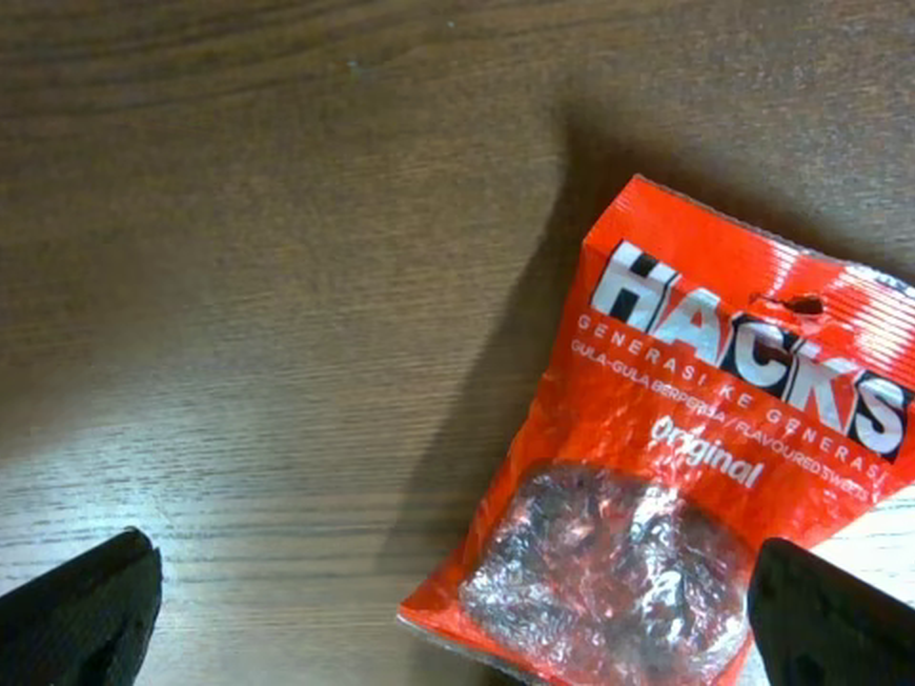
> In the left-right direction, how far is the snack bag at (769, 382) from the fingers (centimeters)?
The off-center distance of the snack bag at (769, 382) from the gripper centerline is 8.0 centimeters to the right.
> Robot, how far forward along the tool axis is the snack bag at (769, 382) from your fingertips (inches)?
The approach depth from the fingertips to the snack bag at (769, 382) is about 2.6 inches.
